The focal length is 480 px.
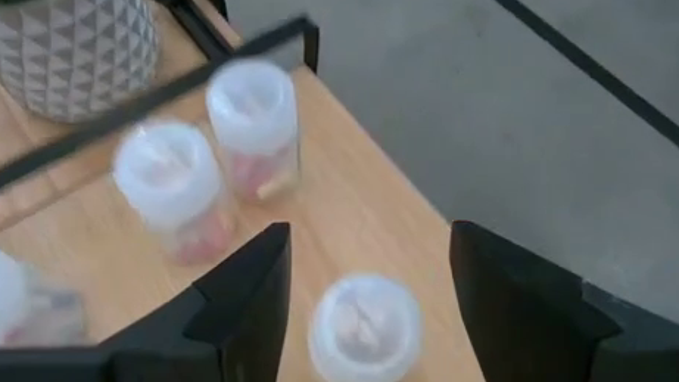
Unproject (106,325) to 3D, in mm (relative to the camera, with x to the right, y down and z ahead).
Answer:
(-92, 53, 189)

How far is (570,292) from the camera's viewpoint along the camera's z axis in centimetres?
7.3

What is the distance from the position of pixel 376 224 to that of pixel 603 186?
129.7 centimetres

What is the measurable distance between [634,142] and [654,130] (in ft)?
0.279

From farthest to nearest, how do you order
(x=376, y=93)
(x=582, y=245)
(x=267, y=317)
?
(x=376, y=93) > (x=582, y=245) > (x=267, y=317)

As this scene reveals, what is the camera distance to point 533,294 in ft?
0.247

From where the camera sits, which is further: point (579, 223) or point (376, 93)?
point (376, 93)

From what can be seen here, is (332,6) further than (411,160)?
Yes

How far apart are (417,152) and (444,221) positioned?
112.8 cm

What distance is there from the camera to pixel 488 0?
62.54 inches

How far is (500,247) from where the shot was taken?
9.2 cm

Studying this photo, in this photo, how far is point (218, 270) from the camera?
8.1cm

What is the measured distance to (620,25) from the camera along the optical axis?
1.574 m

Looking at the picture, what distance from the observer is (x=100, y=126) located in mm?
193

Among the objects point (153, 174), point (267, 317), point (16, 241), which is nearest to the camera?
point (267, 317)

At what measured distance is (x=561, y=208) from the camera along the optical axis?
1.273m

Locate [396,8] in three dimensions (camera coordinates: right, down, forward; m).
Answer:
(0.188, -0.599, 1.553)

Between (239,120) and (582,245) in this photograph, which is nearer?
(239,120)

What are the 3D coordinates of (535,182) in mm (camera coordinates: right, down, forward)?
(526, -25, 1301)

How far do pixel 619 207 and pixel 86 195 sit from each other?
1368 millimetres

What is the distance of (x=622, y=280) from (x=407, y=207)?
1.200 m

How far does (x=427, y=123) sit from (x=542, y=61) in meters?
0.453

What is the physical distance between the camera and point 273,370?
0.086 m
